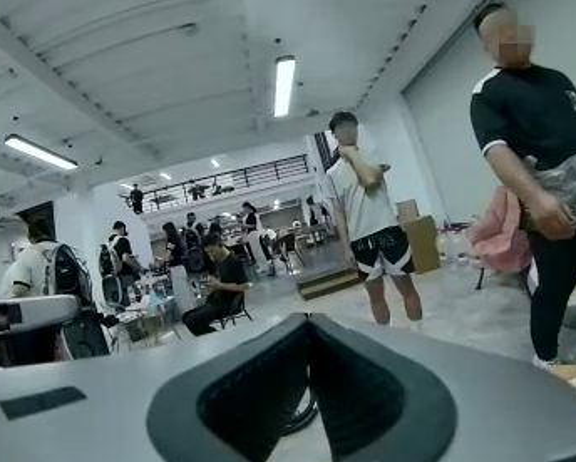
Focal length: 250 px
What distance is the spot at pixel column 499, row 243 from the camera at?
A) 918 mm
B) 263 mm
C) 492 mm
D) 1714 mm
D

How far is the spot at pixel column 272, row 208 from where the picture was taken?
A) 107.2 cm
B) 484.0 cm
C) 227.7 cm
B

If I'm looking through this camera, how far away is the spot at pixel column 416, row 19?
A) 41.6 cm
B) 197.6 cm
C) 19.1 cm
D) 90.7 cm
B

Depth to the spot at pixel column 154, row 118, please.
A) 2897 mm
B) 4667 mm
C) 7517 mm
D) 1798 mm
A

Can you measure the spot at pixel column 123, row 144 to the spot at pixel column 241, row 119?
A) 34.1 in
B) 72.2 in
B

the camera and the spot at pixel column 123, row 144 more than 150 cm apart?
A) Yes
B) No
A

